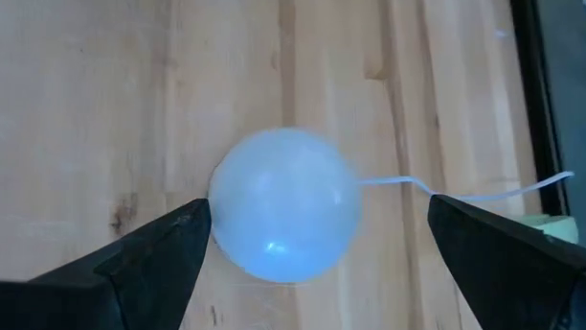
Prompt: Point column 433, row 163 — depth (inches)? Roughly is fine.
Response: I'd estimate 13in.

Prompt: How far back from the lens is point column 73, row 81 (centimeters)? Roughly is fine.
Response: Estimated at 22cm.

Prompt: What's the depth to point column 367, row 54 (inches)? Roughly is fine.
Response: 12in or so.

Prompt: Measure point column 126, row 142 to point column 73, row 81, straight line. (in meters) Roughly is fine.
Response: ~0.06m

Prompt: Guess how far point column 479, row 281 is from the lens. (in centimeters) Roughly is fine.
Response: Around 8cm.

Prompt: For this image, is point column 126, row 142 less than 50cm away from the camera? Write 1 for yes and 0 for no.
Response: 1

